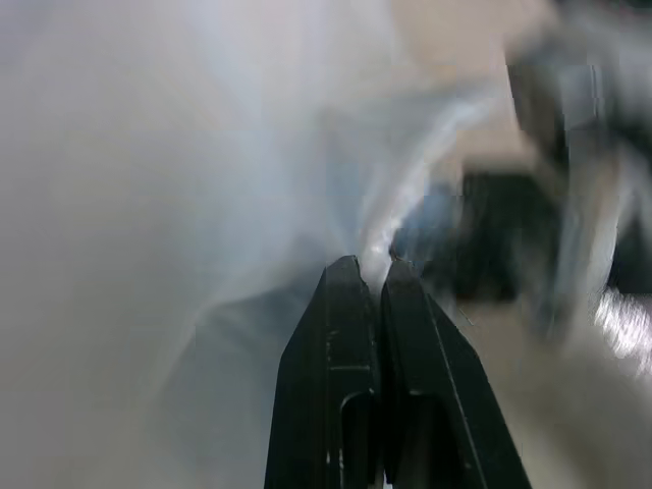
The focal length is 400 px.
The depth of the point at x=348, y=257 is 84 millimeters.
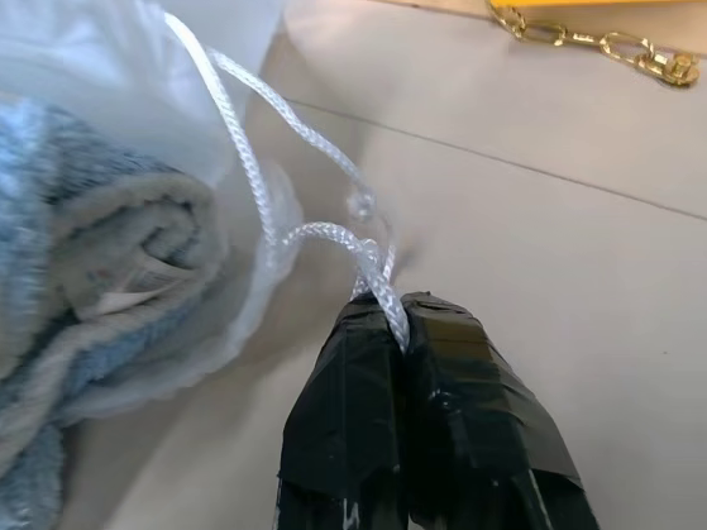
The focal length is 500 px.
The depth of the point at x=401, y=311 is 79 millimeters.
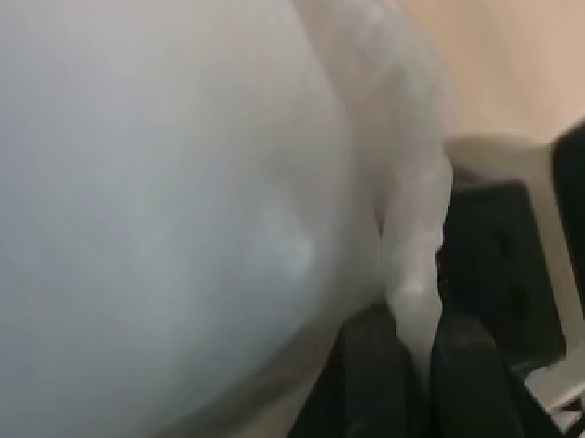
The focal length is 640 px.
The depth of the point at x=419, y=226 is 86 millimeters.
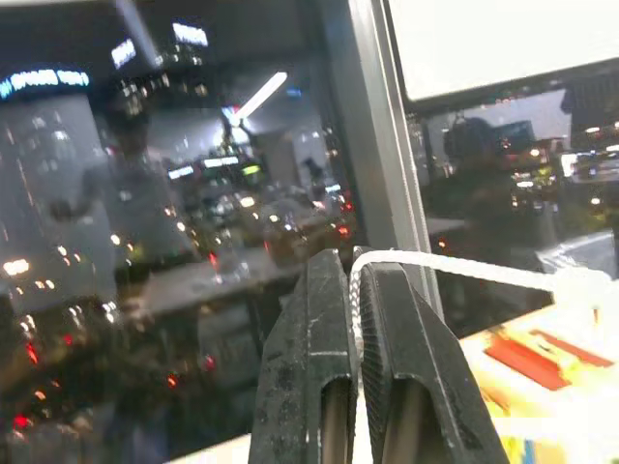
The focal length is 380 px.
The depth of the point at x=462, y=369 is 63 millimeters.
